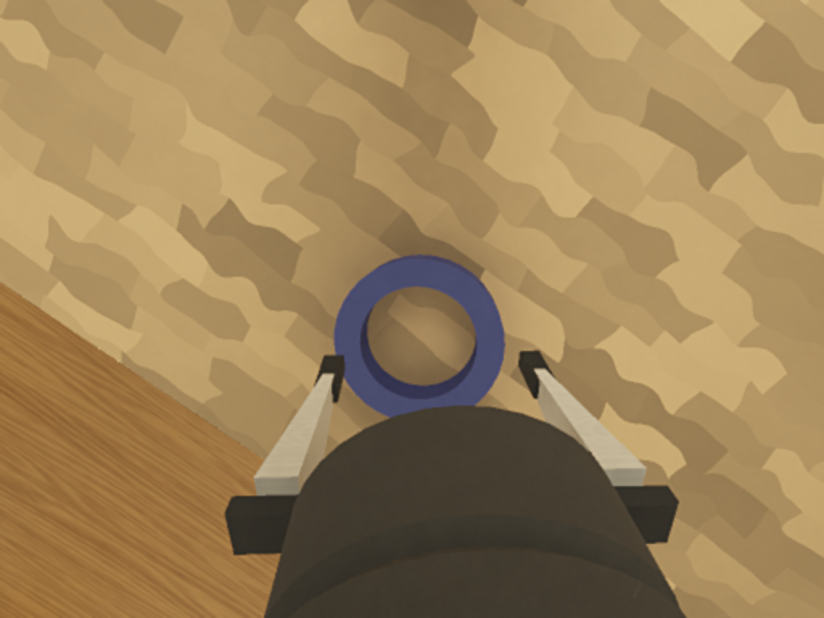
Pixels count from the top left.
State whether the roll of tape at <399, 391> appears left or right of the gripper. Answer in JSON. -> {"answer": "left"}
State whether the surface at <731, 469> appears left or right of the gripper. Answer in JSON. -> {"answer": "right"}
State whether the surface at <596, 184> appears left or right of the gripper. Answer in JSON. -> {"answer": "right"}
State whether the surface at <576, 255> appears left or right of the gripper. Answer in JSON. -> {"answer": "right"}
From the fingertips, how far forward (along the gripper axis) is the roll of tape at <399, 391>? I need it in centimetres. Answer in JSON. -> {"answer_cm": 11.0}
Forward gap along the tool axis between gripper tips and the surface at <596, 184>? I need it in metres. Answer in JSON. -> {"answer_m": 0.137}
